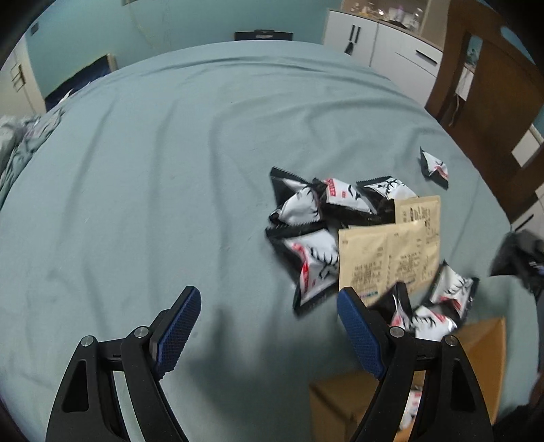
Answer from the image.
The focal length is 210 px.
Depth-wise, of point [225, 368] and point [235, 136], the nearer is point [225, 368].
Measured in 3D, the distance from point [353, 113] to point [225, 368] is 37.7 cm.
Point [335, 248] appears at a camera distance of 14.6 cm.
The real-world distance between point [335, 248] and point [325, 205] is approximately 3.6 cm.
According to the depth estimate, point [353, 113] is 28.8 cm from the camera.
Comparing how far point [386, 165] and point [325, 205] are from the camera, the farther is point [386, 165].
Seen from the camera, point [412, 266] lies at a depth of 15.0 cm.
